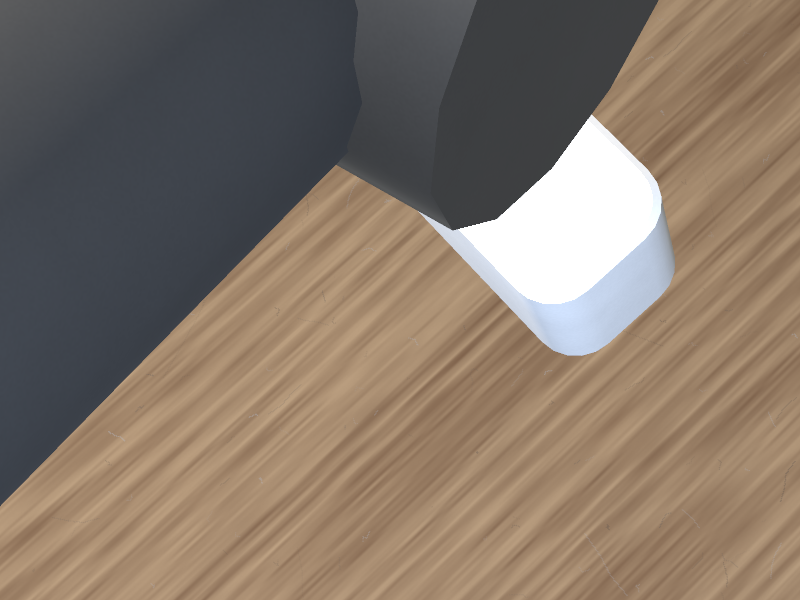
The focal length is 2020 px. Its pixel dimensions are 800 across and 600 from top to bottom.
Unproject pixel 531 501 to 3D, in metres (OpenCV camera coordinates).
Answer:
(0.067, 0.102, 1.026)

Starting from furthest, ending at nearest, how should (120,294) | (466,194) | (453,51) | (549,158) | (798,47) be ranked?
(798,47) → (549,158) → (466,194) → (453,51) → (120,294)

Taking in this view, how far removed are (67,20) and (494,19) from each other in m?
0.076

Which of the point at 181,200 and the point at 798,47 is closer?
the point at 181,200

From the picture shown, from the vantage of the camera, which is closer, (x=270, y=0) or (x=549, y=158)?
(x=270, y=0)

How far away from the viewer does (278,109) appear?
34.0 centimetres

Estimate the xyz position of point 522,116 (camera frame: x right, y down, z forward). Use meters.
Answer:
(0.024, -0.035, 0.391)

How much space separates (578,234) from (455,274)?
0.593 metres

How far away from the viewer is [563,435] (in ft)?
3.415

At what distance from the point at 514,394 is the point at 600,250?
565mm

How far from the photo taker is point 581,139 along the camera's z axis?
500mm

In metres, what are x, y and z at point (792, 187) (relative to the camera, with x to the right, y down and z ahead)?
(0.213, -0.061, 1.097)

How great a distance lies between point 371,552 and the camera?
3.345 ft

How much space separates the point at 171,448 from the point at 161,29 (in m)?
0.743

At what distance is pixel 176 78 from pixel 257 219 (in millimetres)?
35

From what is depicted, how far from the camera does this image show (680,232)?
108.9 cm

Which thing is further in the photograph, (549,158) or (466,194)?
(549,158)

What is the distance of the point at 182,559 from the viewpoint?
1.025 meters

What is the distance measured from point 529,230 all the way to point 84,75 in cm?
20.0

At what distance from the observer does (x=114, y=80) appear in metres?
0.317

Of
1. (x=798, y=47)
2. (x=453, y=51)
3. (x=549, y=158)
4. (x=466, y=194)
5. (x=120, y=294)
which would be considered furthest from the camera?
(x=798, y=47)

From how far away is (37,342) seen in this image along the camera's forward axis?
12.07 inches

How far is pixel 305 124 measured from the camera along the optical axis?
0.348 metres
